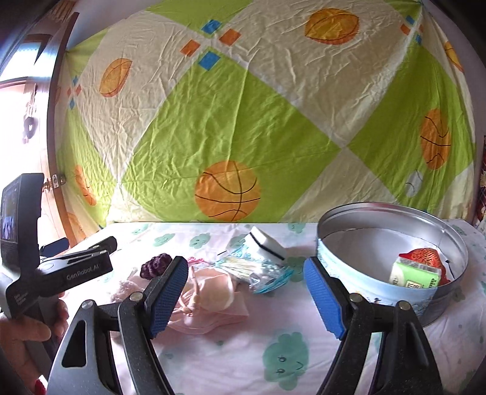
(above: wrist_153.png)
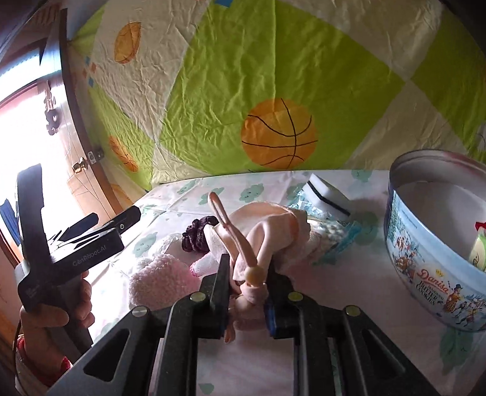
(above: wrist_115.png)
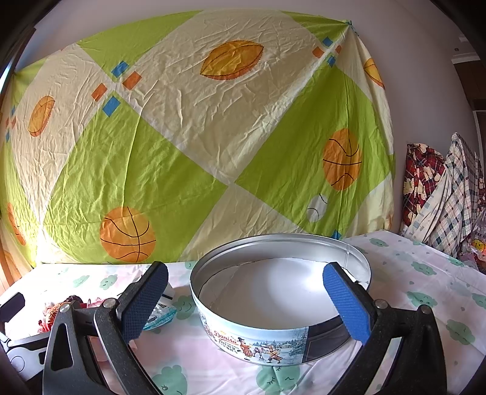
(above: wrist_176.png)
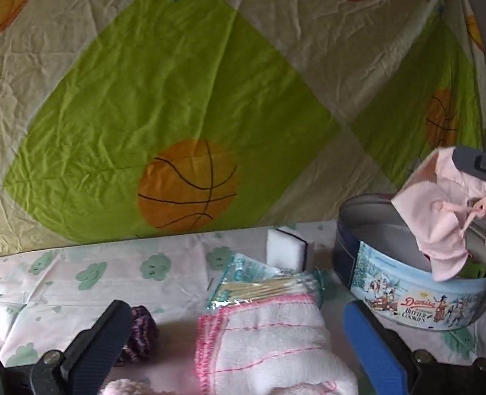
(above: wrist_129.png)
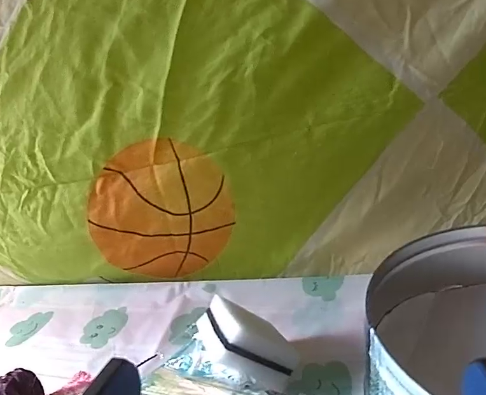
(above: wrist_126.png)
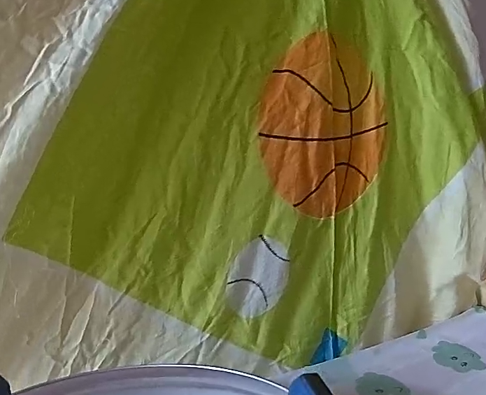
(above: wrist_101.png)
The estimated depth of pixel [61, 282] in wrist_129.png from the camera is 275 mm.
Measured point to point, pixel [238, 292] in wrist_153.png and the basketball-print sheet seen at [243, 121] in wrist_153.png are 294 mm apart.
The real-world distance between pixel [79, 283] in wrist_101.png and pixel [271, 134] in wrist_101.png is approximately 206 mm.
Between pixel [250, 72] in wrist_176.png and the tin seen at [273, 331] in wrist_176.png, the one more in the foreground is the tin seen at [273, 331] in wrist_176.png.
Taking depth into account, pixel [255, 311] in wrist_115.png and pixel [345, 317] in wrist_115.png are 46 mm apart.
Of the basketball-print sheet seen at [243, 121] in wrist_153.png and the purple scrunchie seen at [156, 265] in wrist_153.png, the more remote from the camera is the basketball-print sheet.
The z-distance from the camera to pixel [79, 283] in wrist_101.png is 329 mm.
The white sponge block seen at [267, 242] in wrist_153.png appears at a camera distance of 267 mm.
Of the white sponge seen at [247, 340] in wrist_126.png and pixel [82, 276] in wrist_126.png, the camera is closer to the white sponge seen at [247, 340] in wrist_126.png.
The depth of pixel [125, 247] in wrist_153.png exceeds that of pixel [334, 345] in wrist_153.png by 233 mm.
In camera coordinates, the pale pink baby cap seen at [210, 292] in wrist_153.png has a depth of 185 mm.
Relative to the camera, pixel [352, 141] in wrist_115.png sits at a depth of 293 mm.
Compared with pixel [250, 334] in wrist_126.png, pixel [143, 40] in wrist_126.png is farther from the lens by 83 mm.
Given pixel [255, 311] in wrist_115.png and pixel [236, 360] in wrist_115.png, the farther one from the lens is pixel [236, 360] in wrist_115.png.
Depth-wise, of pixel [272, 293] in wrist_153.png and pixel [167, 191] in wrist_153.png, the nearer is pixel [272, 293] in wrist_153.png.
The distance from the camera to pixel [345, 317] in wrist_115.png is 59 mm.
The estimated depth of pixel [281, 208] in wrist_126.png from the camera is 354 mm.
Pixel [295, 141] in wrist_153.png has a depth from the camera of 333 mm.
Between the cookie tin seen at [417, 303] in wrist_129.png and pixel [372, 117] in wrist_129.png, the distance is 324 mm.
